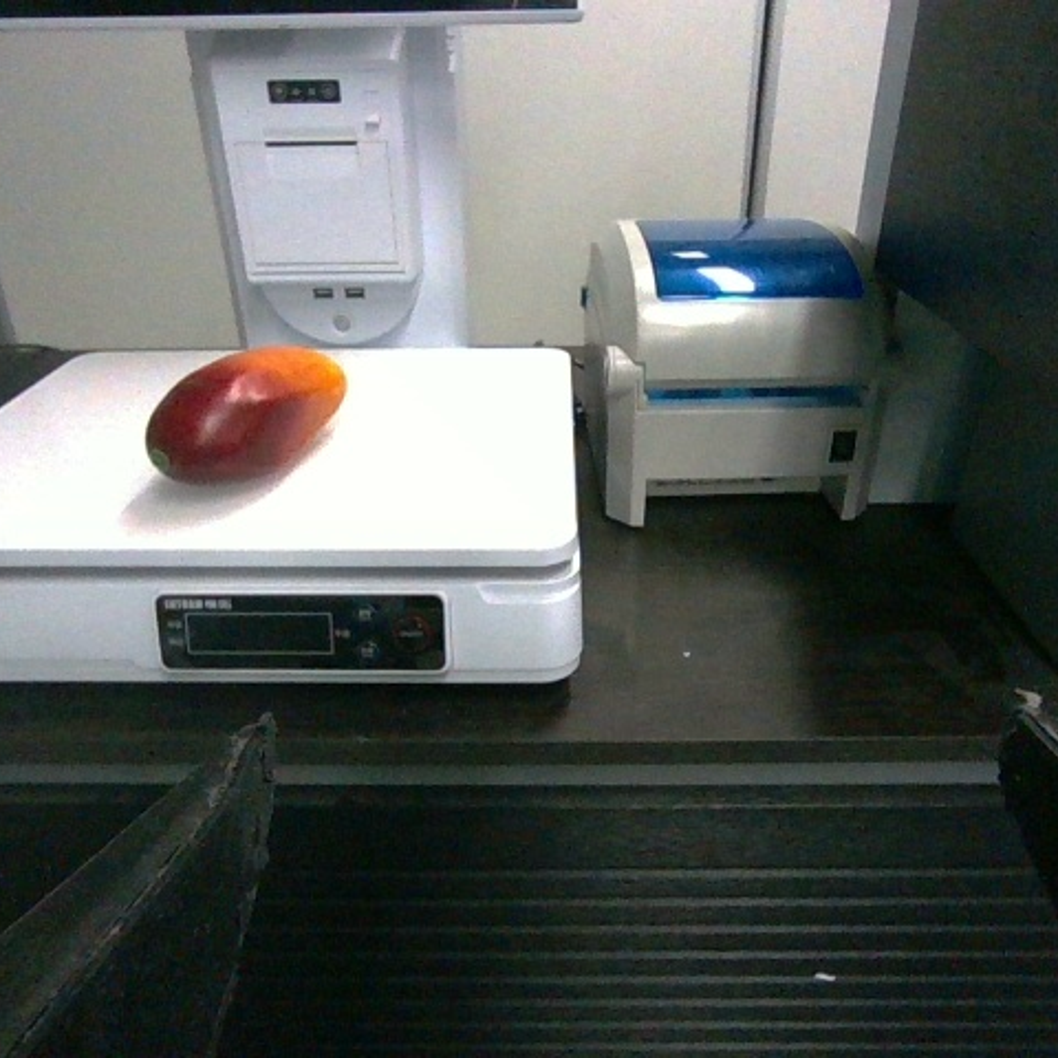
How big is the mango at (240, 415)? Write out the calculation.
Real size ≈ 10.2 cm
Opposite edges: (145, 429), (342, 401)
Size in the image = sqrt((342 - 145)^2 + (429 - 401)^2) = 199 px
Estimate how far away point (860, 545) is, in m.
0.56
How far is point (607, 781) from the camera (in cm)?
42.0
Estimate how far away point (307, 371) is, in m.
0.46
